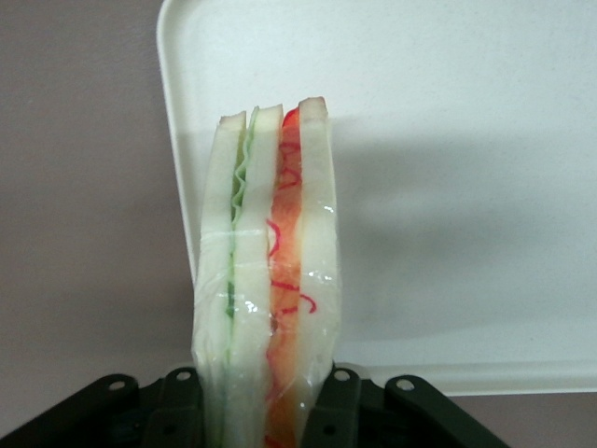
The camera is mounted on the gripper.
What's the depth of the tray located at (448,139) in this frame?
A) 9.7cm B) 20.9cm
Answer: B) 20.9cm
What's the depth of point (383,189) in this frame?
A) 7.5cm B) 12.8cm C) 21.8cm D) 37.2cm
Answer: C) 21.8cm
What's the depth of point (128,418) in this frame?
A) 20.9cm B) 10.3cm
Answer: B) 10.3cm
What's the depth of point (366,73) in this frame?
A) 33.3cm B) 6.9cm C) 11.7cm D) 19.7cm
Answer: D) 19.7cm
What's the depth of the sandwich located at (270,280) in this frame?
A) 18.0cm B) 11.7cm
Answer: B) 11.7cm
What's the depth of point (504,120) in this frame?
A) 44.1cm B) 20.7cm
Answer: B) 20.7cm
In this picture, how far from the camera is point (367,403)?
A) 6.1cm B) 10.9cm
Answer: B) 10.9cm
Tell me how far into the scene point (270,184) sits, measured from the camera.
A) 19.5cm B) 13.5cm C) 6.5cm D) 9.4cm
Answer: B) 13.5cm
